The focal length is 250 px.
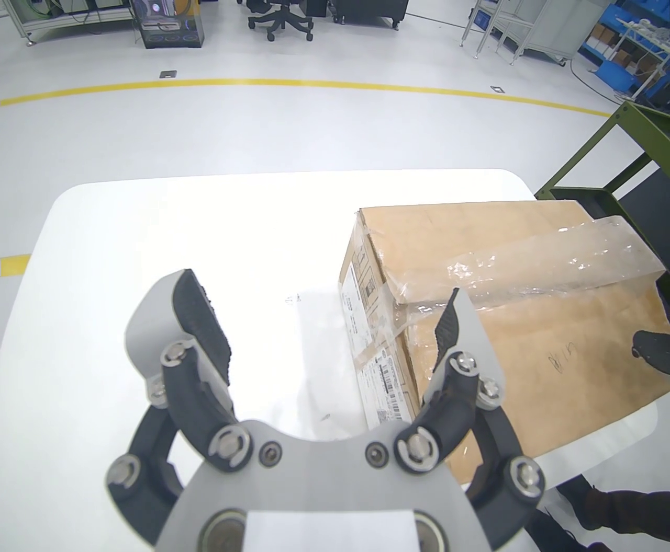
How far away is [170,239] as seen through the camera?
40.5 centimetres

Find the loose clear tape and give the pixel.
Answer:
(524, 261)

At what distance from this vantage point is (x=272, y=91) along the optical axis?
1.751 m

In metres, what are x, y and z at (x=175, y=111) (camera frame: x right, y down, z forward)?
(-0.959, -1.066, 1.518)

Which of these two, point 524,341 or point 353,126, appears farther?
point 353,126

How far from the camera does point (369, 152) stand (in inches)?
61.48

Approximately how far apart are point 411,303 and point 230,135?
1.697 meters

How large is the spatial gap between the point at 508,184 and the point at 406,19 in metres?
4.001

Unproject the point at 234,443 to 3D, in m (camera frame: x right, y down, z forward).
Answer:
(-0.022, 0.040, 0.059)

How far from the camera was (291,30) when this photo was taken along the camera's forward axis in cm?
232.5

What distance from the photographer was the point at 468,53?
268.8 centimetres

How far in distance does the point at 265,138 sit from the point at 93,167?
0.931 m

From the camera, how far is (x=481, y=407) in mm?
81

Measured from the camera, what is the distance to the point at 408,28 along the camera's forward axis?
9.163 ft

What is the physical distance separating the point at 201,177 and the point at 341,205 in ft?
0.904

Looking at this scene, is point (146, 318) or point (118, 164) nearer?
point (146, 318)

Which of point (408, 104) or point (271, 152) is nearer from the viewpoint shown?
point (271, 152)

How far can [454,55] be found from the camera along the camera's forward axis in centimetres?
258.1
